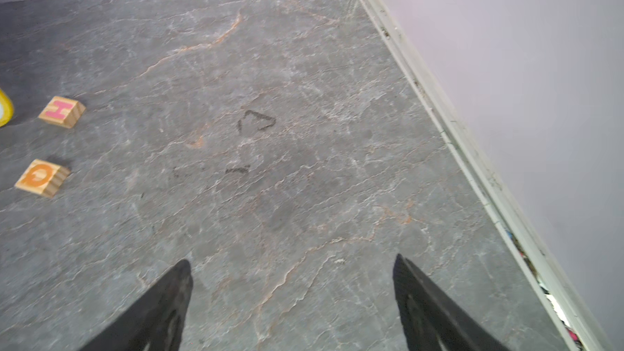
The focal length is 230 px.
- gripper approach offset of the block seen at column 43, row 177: 13.5 centimeters
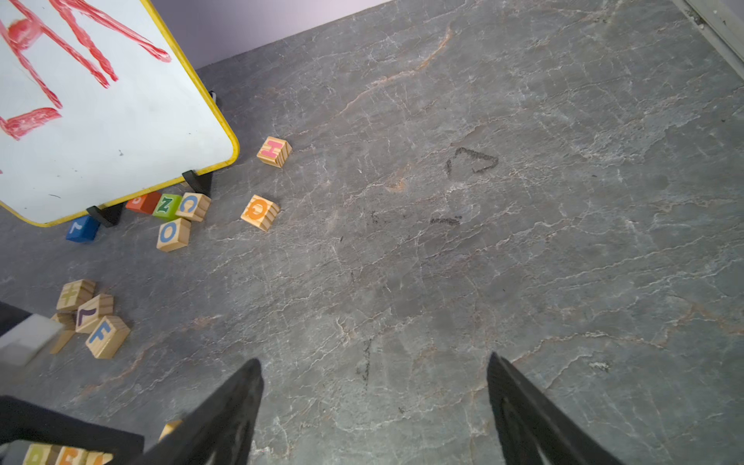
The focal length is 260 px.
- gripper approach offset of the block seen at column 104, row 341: 12.9 centimeters
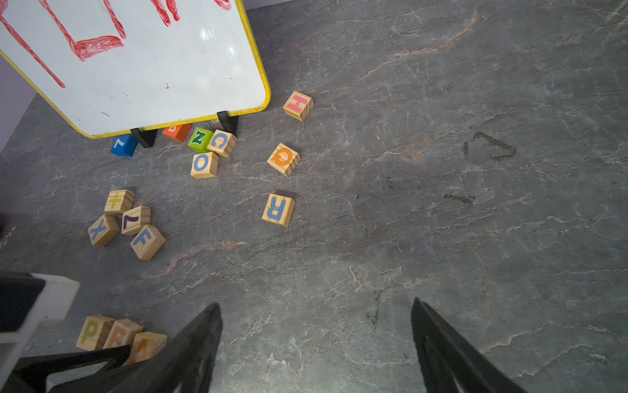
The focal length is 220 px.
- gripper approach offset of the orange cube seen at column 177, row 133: 26.5 centimeters
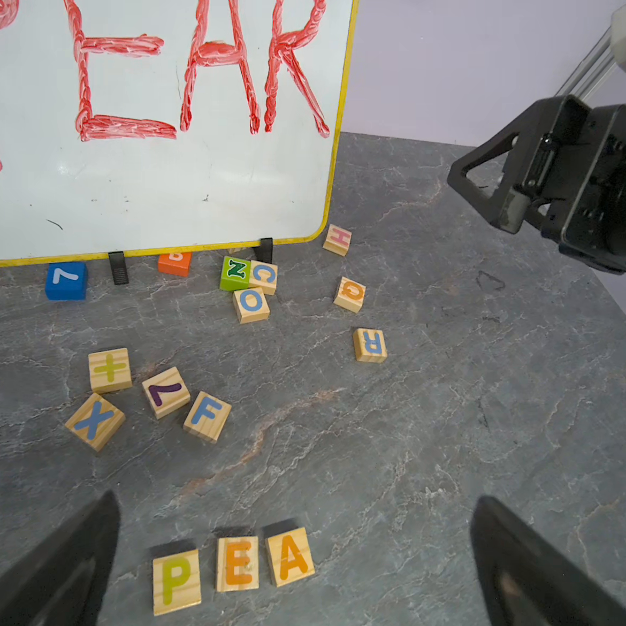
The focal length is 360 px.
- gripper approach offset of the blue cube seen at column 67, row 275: 24.9 centimeters
